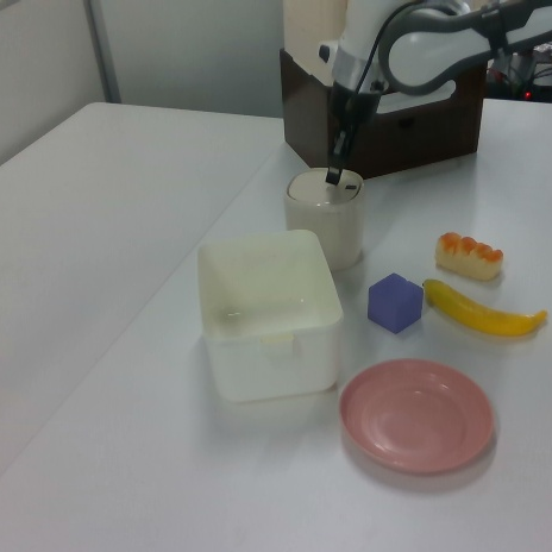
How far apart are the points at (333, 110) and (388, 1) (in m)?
0.182
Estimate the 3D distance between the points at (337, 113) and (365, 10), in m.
0.161
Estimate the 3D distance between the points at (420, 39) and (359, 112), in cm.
19.9
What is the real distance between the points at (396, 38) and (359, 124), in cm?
19.8
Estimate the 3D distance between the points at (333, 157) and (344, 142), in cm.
2.8
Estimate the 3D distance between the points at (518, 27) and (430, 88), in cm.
12.6
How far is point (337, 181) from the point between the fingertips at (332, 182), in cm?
1.4
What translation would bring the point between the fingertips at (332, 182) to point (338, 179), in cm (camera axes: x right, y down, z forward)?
0.9, -0.4, -1.5
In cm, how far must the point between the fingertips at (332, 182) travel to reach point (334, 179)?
2.2
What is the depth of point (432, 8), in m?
0.936
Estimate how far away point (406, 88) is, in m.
0.938
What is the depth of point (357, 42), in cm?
101.3
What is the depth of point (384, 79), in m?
1.047
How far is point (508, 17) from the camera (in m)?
0.856
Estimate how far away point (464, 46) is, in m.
0.884
